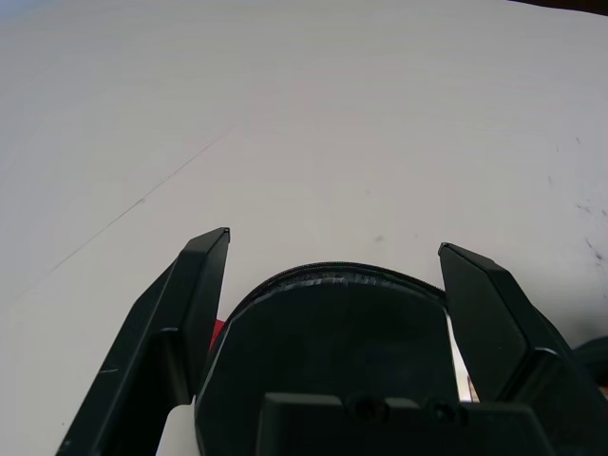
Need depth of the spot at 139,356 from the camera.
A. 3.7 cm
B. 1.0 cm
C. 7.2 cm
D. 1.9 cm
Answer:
C
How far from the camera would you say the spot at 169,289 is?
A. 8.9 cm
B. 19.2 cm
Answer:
A
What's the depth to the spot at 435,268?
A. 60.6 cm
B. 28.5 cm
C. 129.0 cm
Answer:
B
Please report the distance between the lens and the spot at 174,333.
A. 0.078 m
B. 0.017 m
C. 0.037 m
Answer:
A
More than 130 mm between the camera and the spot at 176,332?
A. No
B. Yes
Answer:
A
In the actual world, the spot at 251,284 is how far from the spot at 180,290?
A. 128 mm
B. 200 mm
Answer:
B
